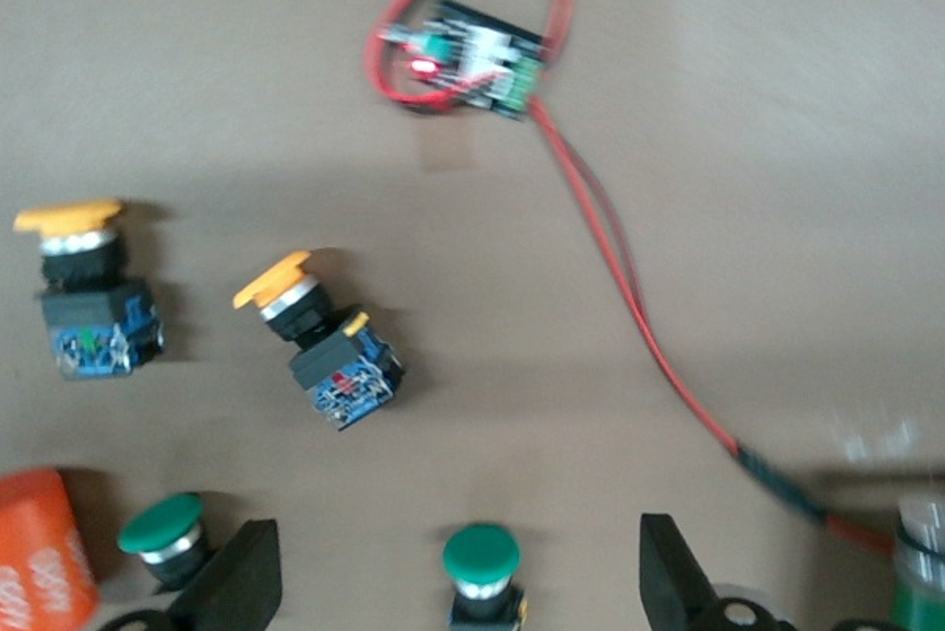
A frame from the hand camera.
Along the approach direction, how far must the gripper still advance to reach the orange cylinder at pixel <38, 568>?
13.0 centimeters
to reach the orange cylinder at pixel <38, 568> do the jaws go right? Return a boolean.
false
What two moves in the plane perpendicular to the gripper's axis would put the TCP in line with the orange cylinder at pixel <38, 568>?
left 22.1 centimeters; down 8.3 centimeters
